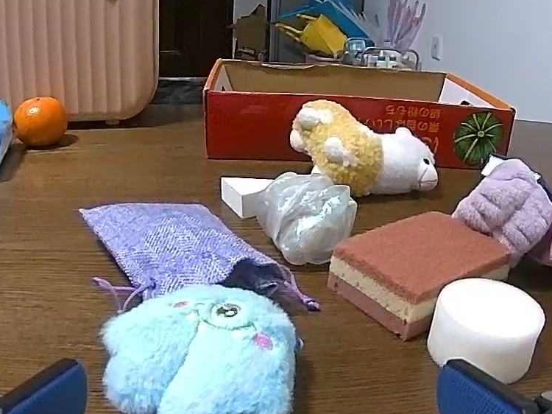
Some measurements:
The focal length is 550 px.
Does hugging the left side of the frame give more or less clearance from the purple cloth pouch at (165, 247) than hugging the right side? -> Less.
If this image were rotated 180 degrees, on which side of the white foam cylinder at (489, 323) would the purple cloth pouch be, right or left? -> Right.
In image coordinates where y increases downward, which object has the bigger y value: the purple cloth pouch or the white foam cylinder at (489, 323)? -> The white foam cylinder.
